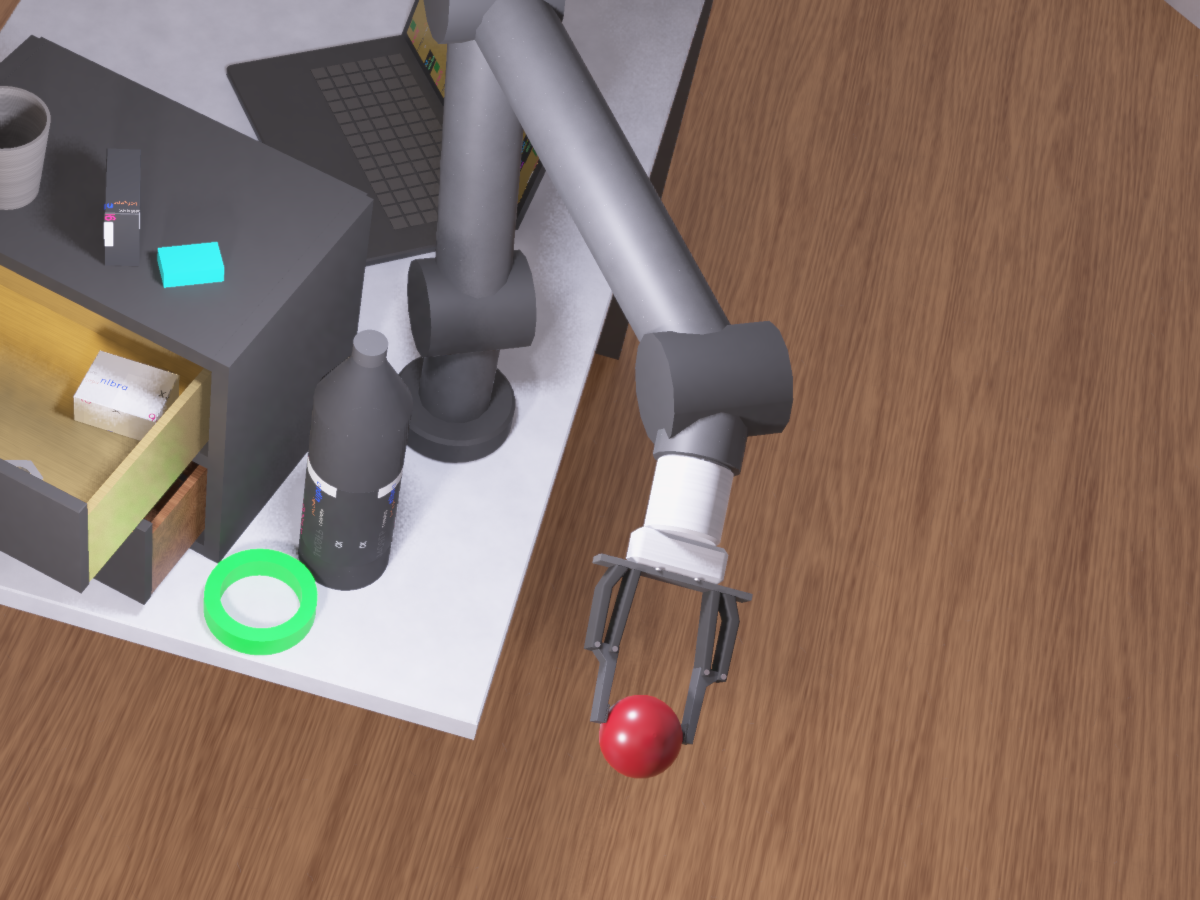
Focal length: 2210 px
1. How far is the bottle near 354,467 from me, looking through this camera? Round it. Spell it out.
one hundred ninety-six centimetres
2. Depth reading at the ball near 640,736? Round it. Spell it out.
one hundred seventy-three centimetres
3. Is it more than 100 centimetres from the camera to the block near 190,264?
yep
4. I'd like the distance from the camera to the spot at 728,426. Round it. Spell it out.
one hundred seventy-nine centimetres
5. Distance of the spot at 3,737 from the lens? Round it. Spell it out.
two hundred seventy-seven centimetres
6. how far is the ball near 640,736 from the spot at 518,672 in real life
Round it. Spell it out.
one hundred twenty-four centimetres
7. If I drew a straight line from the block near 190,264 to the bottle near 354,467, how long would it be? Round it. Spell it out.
twenty-three centimetres
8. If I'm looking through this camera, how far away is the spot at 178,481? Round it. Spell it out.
two hundred fourteen centimetres
